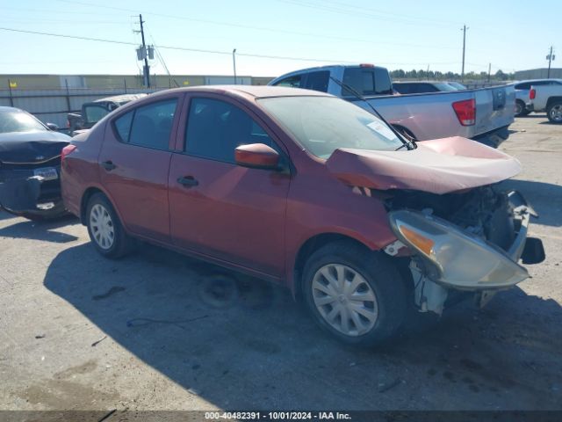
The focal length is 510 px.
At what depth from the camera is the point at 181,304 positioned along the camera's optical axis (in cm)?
432

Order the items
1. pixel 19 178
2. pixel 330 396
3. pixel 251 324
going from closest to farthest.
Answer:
pixel 330 396 < pixel 251 324 < pixel 19 178

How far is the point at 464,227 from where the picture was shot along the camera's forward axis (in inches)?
136

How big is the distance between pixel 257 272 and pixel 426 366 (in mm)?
1417

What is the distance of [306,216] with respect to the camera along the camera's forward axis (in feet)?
11.7

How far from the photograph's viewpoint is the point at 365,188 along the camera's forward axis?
11.0 ft

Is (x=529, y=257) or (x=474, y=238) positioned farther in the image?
(x=529, y=257)

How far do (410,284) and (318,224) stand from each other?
731mm

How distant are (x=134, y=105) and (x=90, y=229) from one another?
149 centimetres

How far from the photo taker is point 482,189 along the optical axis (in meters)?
3.75

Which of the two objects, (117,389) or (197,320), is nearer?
(117,389)

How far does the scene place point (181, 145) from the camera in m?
4.45

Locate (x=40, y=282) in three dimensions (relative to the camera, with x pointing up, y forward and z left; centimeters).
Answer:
(-69, 491, 231)

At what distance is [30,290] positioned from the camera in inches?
186

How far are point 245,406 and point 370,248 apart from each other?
1.23 m

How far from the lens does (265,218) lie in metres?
3.80

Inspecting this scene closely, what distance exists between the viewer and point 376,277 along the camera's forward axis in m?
3.29

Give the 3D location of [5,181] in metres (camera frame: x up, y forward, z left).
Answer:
(0.38, 6.63, 3.57)

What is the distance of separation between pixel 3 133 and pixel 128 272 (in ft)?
13.6

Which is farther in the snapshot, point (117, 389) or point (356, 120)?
point (356, 120)

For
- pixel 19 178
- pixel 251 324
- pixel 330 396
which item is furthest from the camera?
pixel 19 178

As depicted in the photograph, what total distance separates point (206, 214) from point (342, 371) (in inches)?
66.3

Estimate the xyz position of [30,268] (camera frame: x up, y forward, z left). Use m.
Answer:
(-0.60, 5.30, 2.60)
